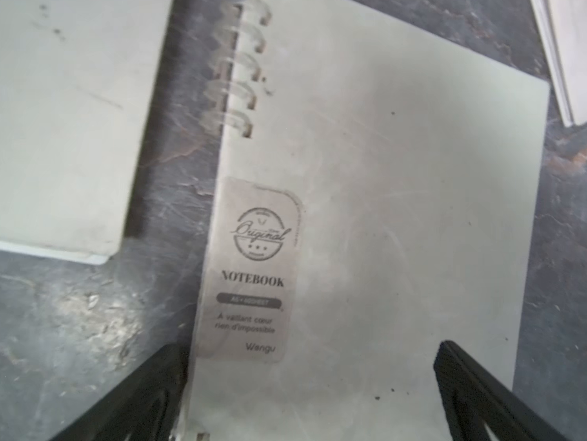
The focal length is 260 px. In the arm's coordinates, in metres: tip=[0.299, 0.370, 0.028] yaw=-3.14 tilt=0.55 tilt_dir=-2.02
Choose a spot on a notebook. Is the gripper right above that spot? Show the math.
Notebook: at (381, 142)
Where the gripper would land: (302, 350)
Offset right in the image ≈ 0.035 m
Offset up in the image ≈ 0.082 m
Image right, in the arm's axes = (cos(yaw), sin(yaw)) = (cos(-3.14), sin(-3.14)) = (-1.000, -0.002)
Image up, in the arm's axes = (-sin(yaw), cos(yaw)) = (0.002, -1.000)
Move = offset right × image right + offset up × image up = 0.035 × (-1.000, -0.002) + 0.082 × (0.002, -1.000) = (-0.035, -0.082) m
New position = tip + move = (0.299, 0.370) + (-0.035, -0.082) = (0.264, 0.288) m
Distance to move = √((-0.035)² + (-0.082)²) = 0.089 m
Lined up (within 0.02 m)? 0.089 ≥ 0.02, so no
